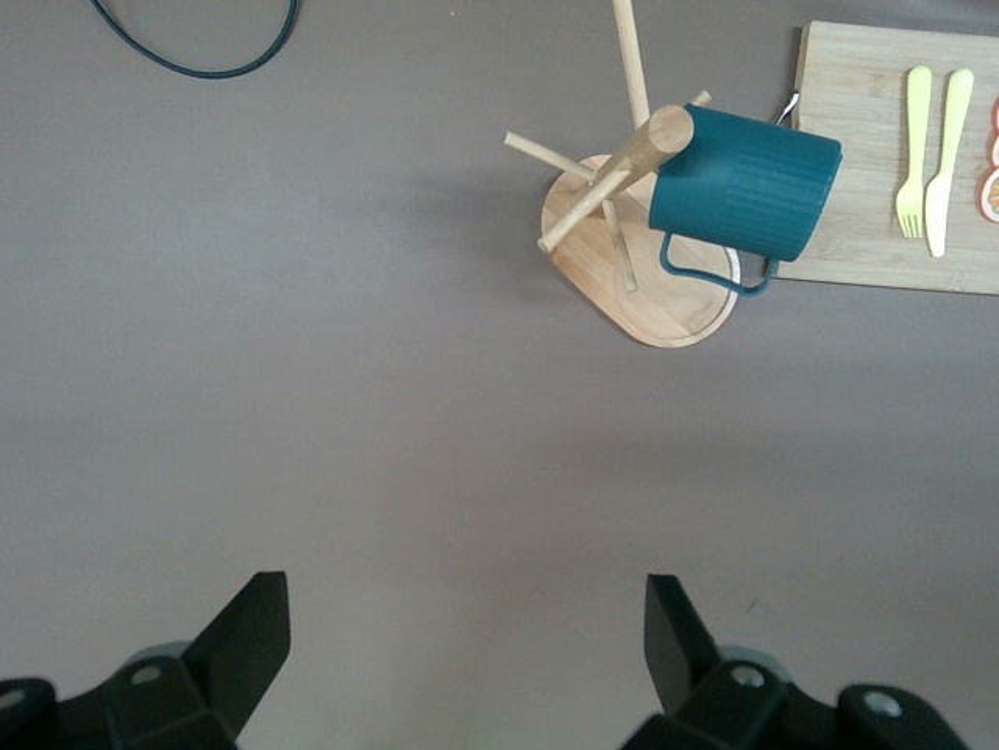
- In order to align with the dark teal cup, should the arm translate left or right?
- Right
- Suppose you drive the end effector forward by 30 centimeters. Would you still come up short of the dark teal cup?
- No
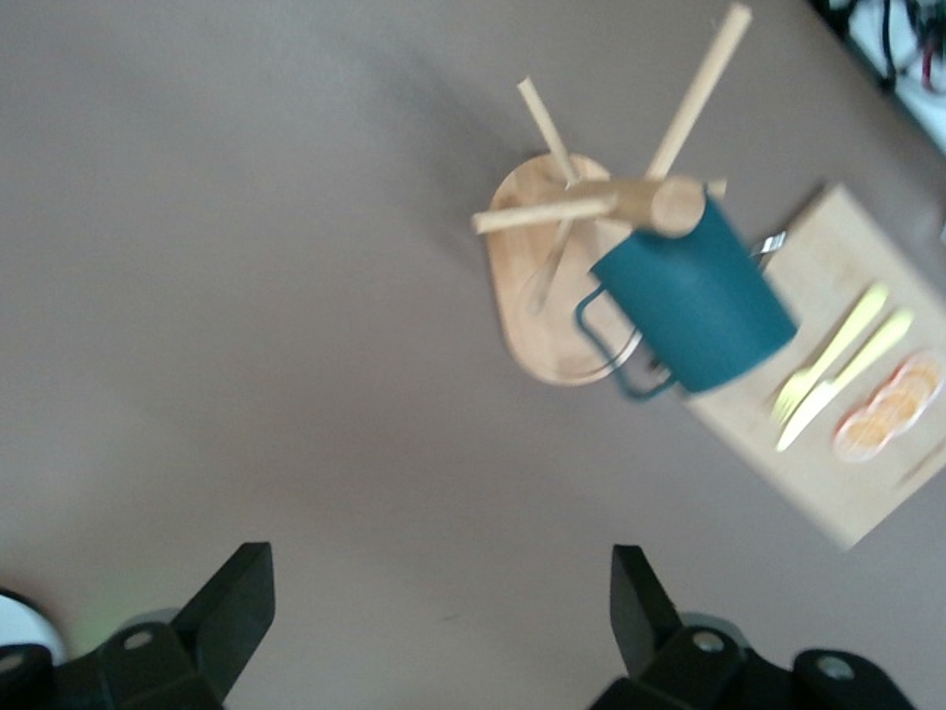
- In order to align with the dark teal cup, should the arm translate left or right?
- Right
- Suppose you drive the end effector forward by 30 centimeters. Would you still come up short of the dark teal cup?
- No
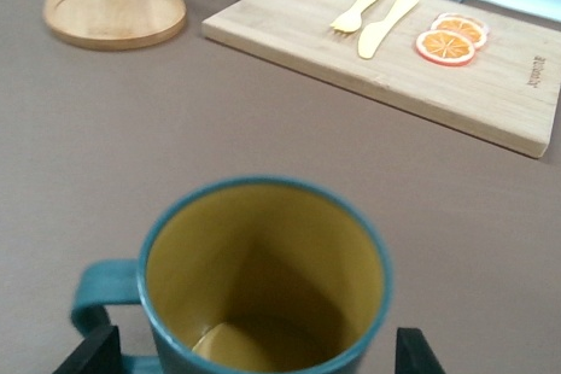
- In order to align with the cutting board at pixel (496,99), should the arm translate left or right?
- Right
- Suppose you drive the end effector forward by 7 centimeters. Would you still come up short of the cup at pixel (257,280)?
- No
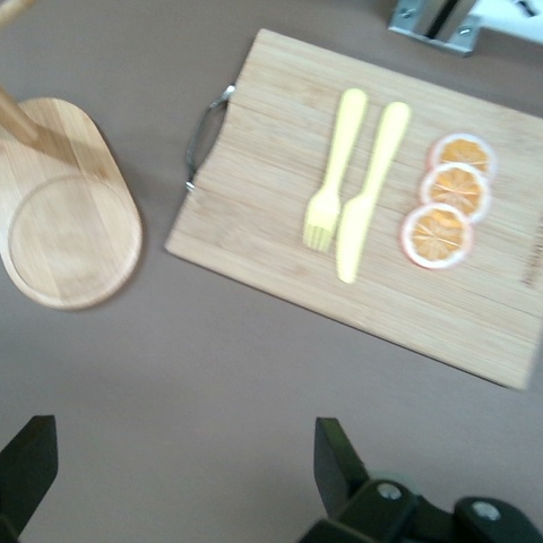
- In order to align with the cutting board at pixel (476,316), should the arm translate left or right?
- Right
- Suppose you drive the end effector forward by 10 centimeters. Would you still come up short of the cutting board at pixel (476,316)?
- Yes
